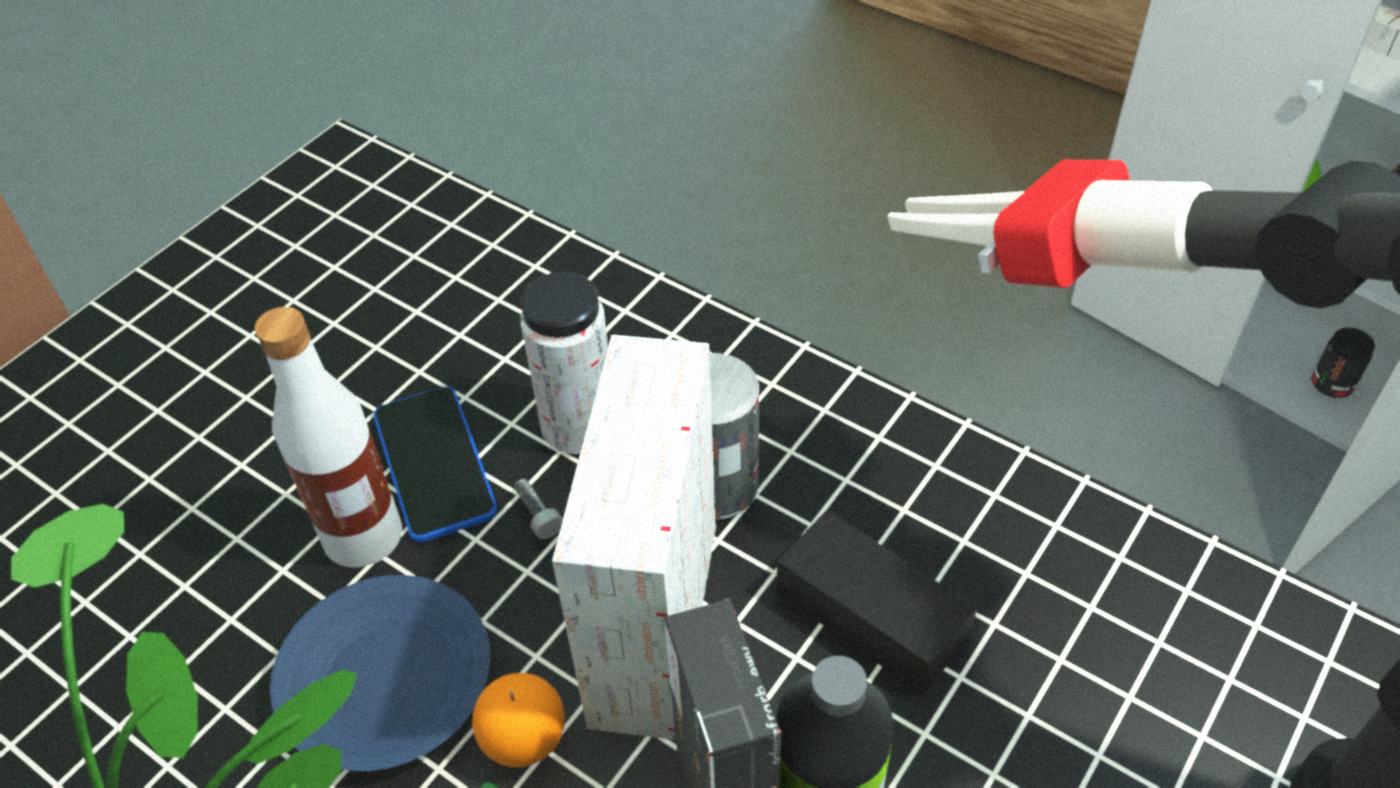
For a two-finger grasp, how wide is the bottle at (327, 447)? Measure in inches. 2.3 inches
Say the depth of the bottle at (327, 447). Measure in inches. 34.2 inches
